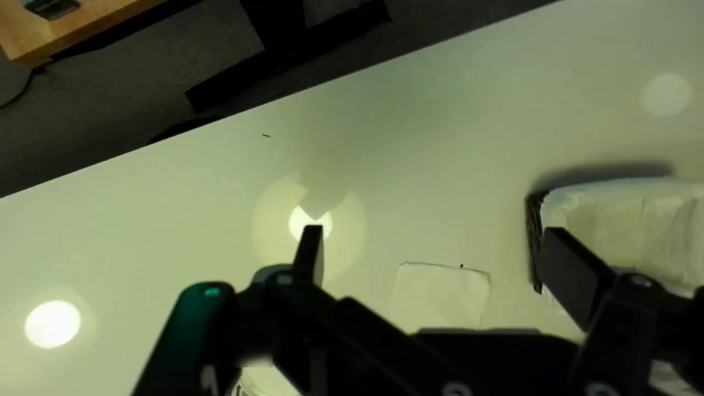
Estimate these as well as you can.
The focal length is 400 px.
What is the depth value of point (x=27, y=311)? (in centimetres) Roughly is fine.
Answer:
approximately 47 centimeters
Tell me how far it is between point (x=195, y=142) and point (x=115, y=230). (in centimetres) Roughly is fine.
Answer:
approximately 14 centimeters
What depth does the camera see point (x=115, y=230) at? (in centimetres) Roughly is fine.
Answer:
approximately 47 centimeters
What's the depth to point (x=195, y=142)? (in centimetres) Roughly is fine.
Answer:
approximately 47 centimeters
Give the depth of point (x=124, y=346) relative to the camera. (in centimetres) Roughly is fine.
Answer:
approximately 49 centimeters
